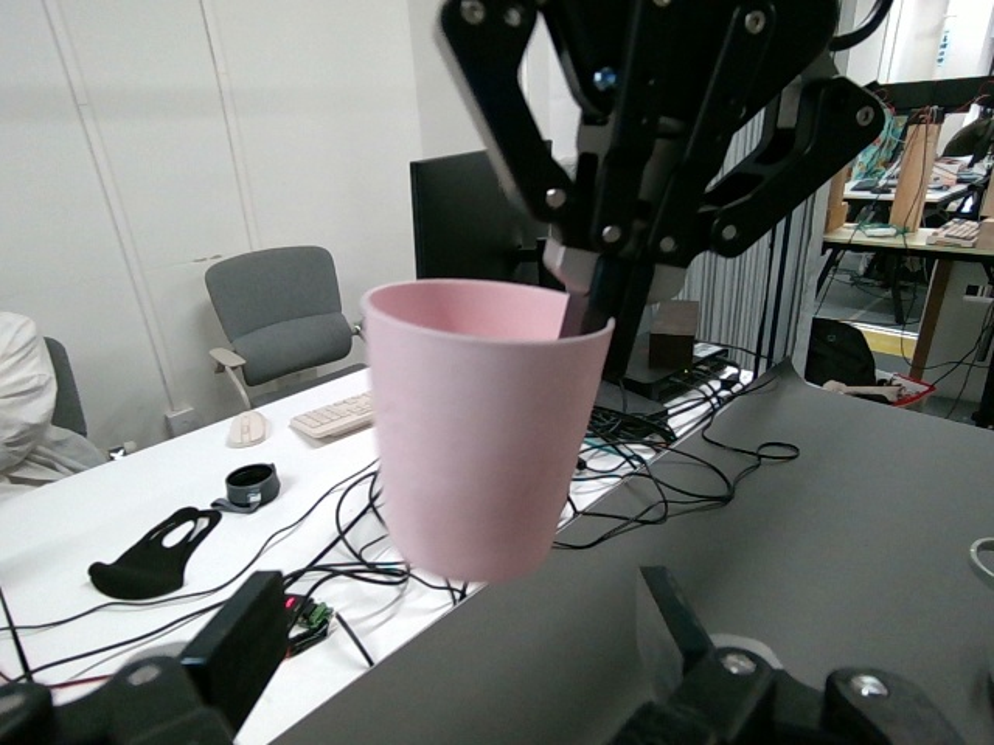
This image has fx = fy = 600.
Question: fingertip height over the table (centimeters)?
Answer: The drop is 37.5cm.

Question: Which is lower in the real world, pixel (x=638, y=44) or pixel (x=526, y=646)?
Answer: It's pixel (x=526, y=646).

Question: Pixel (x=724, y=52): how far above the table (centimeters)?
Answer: It's 51.0cm up.

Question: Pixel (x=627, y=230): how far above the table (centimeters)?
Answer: It's 46.2cm up.

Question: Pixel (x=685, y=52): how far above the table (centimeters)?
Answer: Its height is 51.0cm.

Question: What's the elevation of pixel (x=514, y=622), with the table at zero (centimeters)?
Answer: It's 0.0cm up.

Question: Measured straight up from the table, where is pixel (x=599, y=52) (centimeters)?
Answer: Its height is 51.2cm.

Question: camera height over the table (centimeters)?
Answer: It's 49.6cm up.

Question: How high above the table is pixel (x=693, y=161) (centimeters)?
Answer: It's 48.1cm up.

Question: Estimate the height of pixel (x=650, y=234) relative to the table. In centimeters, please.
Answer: It's 46.0cm up.

